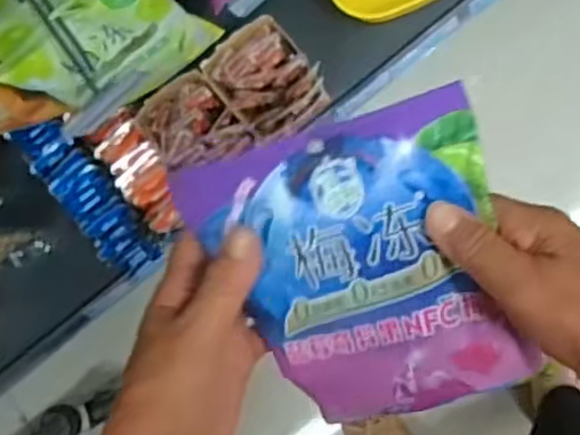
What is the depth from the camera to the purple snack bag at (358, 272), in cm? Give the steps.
Edge pixels: (176, 210), (475, 116)
True size parallel to the image plane ≈ 17.3 cm
Size in pixels = √((475 − 176)² + (210 − 116)²) = 313 px
Focal length ≈ 740 px
Distance = focal length × true size ÷ size in pixels = 740 × 17.3 ÷ 313 = 40.9 cm
